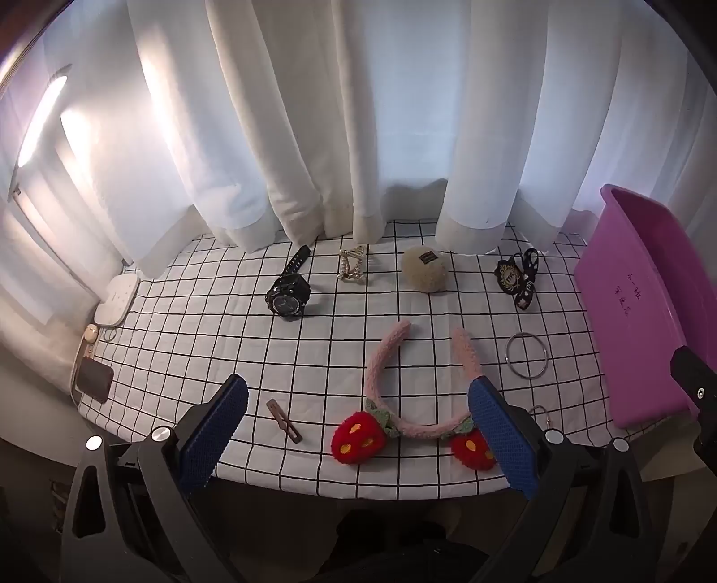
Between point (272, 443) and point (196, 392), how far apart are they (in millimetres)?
147

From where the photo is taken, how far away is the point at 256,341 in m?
0.386

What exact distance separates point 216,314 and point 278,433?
0.744ft

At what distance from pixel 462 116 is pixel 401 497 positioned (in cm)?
45.4

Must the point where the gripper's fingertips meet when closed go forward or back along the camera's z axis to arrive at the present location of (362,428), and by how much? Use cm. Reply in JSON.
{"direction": "forward", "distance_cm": 14.8}

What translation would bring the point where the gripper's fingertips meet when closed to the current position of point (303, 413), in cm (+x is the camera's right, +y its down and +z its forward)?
(-7.0, 11.0, 19.4)

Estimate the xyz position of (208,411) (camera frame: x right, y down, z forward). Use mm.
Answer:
(-51, 38, 79)

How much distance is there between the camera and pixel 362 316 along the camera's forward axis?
39.3cm

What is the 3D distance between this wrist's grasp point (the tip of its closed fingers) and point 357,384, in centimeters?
22.2

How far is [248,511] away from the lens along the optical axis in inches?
24.56

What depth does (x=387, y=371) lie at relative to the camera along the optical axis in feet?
1.128

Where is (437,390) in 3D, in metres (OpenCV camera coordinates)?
(0.099, 0.114, 0.323)

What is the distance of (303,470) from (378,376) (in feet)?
0.495

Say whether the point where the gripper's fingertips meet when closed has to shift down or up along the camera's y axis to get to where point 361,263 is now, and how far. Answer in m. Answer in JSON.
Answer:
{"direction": "up", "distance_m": 0.088}

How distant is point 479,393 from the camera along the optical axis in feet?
0.325

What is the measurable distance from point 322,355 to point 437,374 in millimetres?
154

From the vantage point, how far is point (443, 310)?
1.263 feet

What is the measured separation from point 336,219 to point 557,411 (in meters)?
0.455

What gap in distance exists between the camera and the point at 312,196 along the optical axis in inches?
15.90

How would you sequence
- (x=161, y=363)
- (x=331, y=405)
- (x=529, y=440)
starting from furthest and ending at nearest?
(x=161, y=363)
(x=331, y=405)
(x=529, y=440)

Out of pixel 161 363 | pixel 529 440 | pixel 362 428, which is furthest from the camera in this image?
pixel 161 363

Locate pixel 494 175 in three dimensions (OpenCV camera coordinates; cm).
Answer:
(17.3, -15.7, 29.2)

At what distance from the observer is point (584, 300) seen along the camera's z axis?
1.181 feet

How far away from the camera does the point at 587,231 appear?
0.420 meters

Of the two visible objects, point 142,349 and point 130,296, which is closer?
point 142,349

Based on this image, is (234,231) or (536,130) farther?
(234,231)
